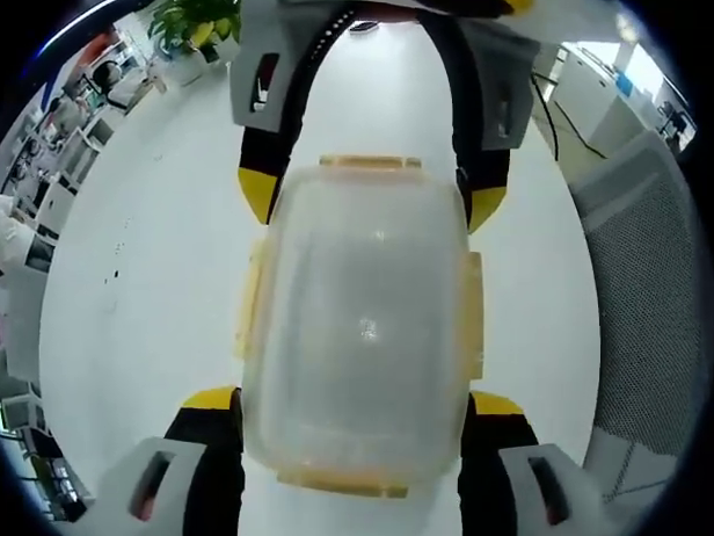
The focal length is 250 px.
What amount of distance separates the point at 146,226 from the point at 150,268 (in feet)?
0.23

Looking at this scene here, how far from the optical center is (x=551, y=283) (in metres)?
0.17

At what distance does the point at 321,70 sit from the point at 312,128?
187 millimetres

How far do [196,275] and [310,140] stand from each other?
0.614ft

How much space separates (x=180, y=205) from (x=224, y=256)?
0.386 ft

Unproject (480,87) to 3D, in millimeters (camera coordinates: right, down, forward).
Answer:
(47, -70, 66)

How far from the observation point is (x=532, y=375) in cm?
15.1

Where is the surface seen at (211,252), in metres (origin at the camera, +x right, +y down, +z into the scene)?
(-0.141, -0.017, 0.209)

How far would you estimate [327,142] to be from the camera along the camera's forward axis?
244 mm

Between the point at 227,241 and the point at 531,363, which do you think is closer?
the point at 531,363

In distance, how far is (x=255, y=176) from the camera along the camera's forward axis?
101mm

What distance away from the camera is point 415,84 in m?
0.28

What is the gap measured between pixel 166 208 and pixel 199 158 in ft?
0.27

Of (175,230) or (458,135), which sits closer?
(458,135)

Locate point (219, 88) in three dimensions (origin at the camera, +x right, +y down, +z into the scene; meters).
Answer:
(-0.283, -0.379, 0.349)

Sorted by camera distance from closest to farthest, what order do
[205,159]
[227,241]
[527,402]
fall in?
1. [527,402]
2. [227,241]
3. [205,159]

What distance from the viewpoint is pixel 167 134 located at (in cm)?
31.5

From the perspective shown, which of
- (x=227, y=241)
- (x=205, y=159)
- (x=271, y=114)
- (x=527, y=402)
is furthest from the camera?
(x=205, y=159)

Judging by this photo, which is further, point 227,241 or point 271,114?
point 227,241

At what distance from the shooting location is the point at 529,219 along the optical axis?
0.650 ft

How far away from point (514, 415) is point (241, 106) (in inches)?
6.19

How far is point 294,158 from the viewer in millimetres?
239

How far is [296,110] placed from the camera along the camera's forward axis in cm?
7.9
